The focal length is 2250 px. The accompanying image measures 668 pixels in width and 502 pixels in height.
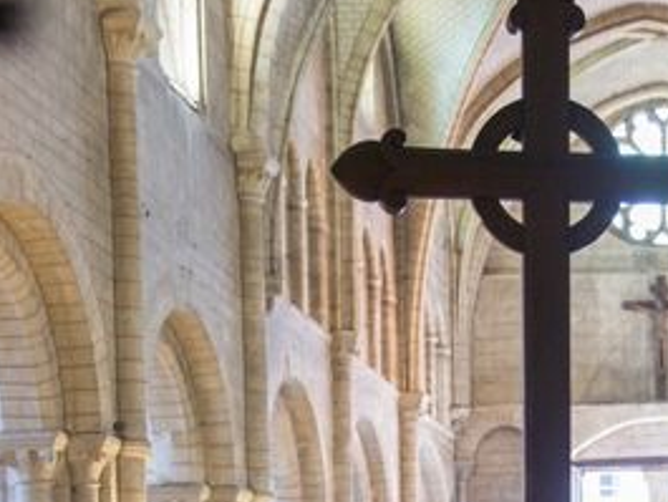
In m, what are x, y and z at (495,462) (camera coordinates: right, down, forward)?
(2.96, 3.89, 41.39)

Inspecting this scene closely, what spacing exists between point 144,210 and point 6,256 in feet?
9.35

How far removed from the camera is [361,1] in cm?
2914

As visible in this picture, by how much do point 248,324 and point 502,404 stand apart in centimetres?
1789

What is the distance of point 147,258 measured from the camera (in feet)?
63.8

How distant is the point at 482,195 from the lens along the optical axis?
12.3 feet

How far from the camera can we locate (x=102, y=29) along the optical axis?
18.2m

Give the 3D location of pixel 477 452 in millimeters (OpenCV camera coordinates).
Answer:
(2638, 3701, 41369)

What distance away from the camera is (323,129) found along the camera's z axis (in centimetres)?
2909

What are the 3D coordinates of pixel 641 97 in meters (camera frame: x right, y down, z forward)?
(5.61, -2.81, 40.84)

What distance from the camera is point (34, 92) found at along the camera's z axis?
637 inches

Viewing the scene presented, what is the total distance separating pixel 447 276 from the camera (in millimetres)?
39891

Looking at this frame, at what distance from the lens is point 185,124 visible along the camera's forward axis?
21443 mm

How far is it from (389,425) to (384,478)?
31.5 inches

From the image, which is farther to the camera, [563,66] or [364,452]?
[364,452]

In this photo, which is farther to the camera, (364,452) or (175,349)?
(364,452)

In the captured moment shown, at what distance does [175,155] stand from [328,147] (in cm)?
832

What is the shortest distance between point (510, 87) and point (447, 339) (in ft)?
19.5

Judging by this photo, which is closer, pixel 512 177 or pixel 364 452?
pixel 512 177

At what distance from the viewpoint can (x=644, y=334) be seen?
40944 millimetres

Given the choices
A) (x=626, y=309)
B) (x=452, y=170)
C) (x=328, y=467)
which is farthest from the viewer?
(x=626, y=309)

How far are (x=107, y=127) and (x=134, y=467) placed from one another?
108 inches

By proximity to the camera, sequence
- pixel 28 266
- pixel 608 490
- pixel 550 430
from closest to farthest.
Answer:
pixel 550 430, pixel 28 266, pixel 608 490
